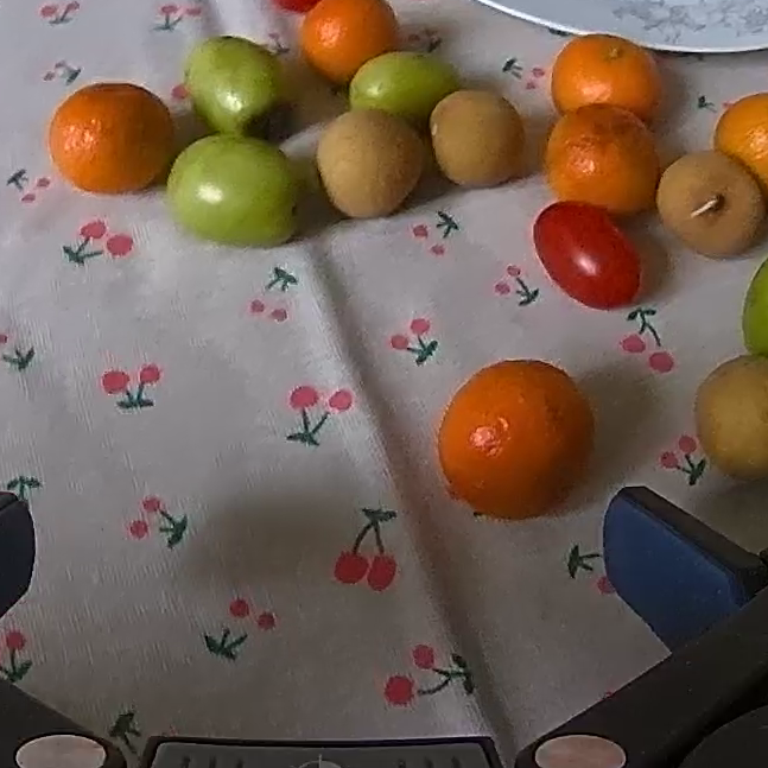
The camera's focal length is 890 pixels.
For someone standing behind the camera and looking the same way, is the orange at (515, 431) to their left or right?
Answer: right
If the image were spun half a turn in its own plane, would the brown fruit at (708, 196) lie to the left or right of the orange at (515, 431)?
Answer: left
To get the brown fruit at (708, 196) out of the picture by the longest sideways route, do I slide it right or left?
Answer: left
